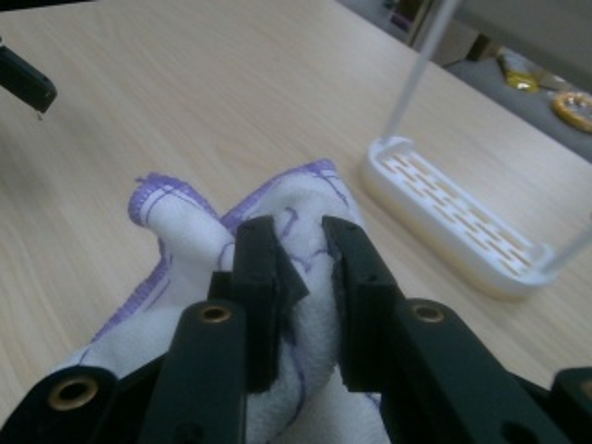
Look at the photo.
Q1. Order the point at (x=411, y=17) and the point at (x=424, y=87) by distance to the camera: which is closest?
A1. The point at (x=424, y=87), I think.

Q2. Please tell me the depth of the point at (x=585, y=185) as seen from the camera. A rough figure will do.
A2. I'd say 44 cm.

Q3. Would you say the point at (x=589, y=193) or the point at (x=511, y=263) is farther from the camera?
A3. The point at (x=589, y=193) is more distant.

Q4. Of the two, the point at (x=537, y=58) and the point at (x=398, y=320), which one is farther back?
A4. My answer is the point at (x=537, y=58).

